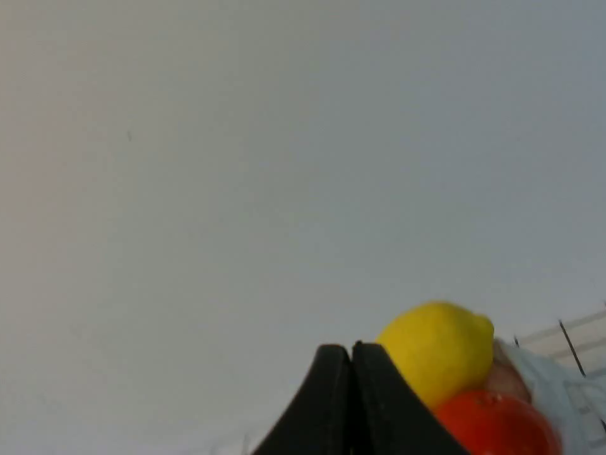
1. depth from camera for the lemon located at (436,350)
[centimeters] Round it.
Approx. 31cm
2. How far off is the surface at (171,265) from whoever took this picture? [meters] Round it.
Approx. 0.61m
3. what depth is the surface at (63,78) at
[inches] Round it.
Approx. 21in
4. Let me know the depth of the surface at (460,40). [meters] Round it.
Approx. 0.48m
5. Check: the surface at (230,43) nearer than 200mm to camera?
Nope
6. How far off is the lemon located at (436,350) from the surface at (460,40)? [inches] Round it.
Approx. 11in
